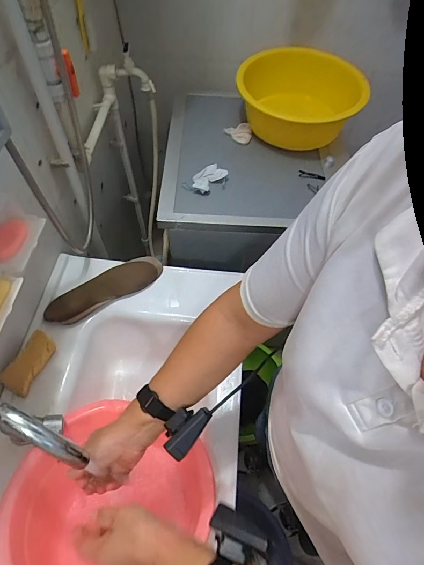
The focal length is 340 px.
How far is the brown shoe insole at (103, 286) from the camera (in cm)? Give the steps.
Edge pixels: (43, 319), (160, 263)
Actual size ≈ 30.4 cm
Size in pixels = √((160 - 43)² + (319 - 263)²) = 130 px
Distance = focal length · actual size / size in pixels = 340 · 30.4 / 130 = 79.5 cm
